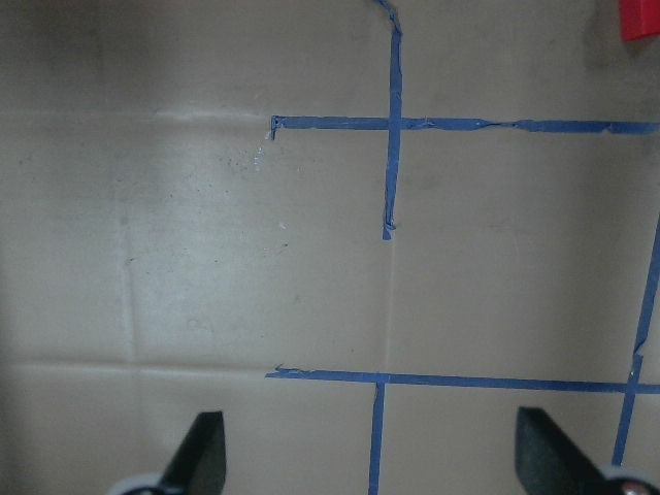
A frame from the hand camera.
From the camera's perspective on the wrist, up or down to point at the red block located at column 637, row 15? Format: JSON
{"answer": "up"}
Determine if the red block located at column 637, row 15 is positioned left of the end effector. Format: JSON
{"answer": false}
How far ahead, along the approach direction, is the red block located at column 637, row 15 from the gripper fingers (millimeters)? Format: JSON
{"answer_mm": 222}
